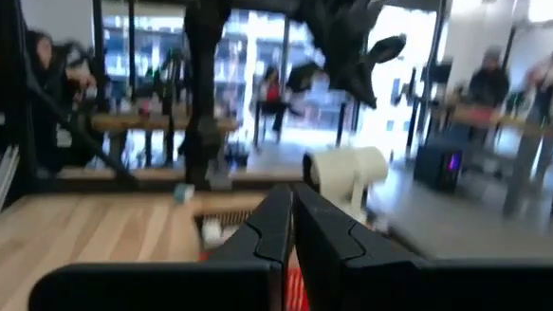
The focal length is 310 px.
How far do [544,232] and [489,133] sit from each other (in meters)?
1.062

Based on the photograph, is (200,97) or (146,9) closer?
(200,97)

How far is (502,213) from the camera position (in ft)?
9.351

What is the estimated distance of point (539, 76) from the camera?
2994 millimetres

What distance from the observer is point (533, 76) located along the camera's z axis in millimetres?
3082

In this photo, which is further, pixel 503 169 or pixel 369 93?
pixel 503 169

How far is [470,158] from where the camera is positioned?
3.183 metres

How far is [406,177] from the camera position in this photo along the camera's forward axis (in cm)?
369.1

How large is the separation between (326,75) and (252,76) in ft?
11.586

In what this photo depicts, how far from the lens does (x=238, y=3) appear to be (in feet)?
1.865

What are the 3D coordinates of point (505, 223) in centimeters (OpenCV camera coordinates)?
(193.9, 57.5, 267.2)

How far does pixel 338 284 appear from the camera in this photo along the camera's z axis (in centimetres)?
6.1

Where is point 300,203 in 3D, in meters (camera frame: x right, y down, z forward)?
(0.007, 0.014, 0.090)

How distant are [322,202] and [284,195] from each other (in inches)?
0.48

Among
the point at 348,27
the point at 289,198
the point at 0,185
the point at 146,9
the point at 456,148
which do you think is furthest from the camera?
the point at 146,9

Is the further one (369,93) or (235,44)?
(235,44)

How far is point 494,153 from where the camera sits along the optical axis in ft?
9.892

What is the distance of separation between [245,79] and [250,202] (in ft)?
10.948

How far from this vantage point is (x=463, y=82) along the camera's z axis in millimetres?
3759

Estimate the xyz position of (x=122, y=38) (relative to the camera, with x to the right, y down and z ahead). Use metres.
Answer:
(-1.660, -1.265, 3.242)

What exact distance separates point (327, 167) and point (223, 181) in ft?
0.916

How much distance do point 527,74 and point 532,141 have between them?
0.983 metres

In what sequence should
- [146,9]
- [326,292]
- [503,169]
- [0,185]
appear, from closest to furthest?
[326,292] → [0,185] → [503,169] → [146,9]
